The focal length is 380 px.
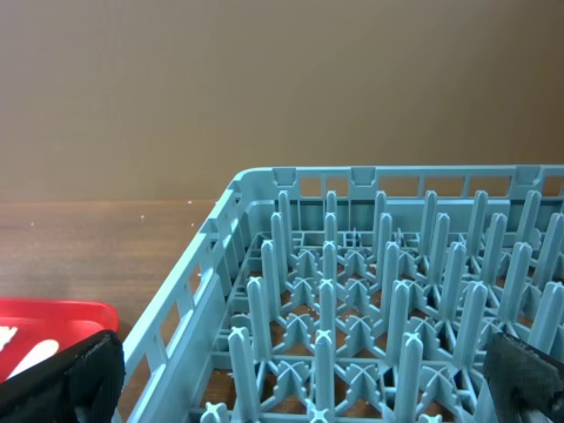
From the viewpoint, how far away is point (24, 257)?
0.520m

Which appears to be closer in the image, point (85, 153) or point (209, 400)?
point (209, 400)

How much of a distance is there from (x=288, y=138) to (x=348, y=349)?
36.4 cm

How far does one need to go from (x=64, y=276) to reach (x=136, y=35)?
0.347 meters

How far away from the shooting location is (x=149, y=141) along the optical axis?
62.8cm

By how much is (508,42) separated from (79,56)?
2.019ft

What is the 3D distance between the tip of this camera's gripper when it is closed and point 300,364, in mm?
201

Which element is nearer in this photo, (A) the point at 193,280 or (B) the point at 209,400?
(B) the point at 209,400

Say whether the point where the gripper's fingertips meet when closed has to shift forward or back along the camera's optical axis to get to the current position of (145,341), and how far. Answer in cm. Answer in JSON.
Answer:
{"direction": "forward", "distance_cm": 13.3}

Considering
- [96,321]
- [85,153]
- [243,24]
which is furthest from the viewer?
[85,153]

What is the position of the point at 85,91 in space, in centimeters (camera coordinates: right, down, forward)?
(-30.3, -18.6, 60.4)

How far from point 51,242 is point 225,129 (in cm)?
29.7

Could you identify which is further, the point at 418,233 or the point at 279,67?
the point at 279,67

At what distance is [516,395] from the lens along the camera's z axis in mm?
79

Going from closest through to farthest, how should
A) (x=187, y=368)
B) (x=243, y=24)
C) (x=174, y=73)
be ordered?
(x=187, y=368)
(x=243, y=24)
(x=174, y=73)

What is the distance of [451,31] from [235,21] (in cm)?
29.7

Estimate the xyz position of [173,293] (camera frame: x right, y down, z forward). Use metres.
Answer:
(-0.074, 0.056, 0.266)

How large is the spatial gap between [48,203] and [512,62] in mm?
770

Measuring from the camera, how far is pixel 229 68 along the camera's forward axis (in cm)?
56.1

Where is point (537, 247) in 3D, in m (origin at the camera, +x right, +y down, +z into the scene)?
(0.282, 0.040, 0.402)

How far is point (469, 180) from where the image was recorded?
0.428 m

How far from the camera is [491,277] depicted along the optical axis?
0.372 meters

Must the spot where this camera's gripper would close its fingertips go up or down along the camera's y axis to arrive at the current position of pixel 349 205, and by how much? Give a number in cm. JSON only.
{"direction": "up", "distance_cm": 4.2}

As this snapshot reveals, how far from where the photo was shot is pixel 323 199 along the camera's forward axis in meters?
0.465

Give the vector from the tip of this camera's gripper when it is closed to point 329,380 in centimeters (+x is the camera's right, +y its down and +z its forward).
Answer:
(2.5, 7.3, 14.7)

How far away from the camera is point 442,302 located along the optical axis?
1.109ft

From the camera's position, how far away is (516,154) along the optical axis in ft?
1.842
